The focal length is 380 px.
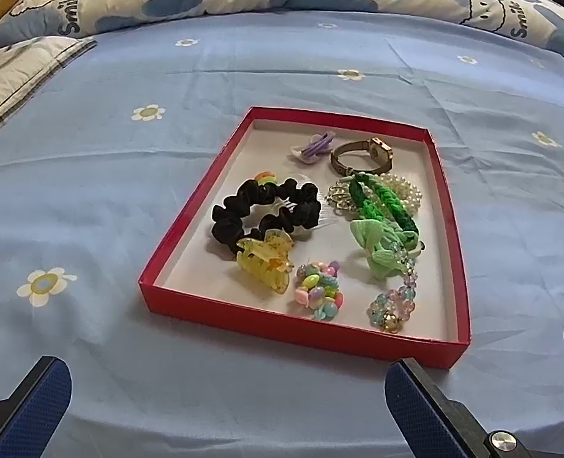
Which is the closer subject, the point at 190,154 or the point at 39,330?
the point at 39,330

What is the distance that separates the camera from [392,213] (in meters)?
0.305

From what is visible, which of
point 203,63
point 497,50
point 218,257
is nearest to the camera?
point 218,257

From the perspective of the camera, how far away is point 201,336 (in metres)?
0.227

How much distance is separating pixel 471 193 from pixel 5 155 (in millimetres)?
579

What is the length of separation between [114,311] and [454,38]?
3.116 feet

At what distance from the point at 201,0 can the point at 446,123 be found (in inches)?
27.30

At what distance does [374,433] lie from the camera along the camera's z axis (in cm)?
18.2

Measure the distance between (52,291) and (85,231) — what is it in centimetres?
7.5

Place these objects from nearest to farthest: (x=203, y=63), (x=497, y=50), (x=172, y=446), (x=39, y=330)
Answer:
(x=172, y=446), (x=39, y=330), (x=203, y=63), (x=497, y=50)

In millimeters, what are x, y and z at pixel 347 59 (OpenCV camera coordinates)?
(124, -302, 621)

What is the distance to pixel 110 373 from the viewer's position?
0.657 ft

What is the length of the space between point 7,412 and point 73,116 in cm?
52.3

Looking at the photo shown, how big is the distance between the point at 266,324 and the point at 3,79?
0.663 m

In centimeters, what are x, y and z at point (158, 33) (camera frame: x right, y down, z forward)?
(-26.8, -46.0, 75.9)

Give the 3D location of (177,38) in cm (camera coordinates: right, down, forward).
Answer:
(-20.9, -40.9, 71.1)

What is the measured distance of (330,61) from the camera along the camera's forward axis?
23.89 inches

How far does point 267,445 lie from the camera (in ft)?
0.569

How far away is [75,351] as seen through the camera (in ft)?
0.683

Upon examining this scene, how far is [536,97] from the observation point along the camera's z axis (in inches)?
23.36

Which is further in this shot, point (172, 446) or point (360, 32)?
point (360, 32)

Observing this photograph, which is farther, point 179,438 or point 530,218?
point 530,218

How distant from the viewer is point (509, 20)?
83.2 cm
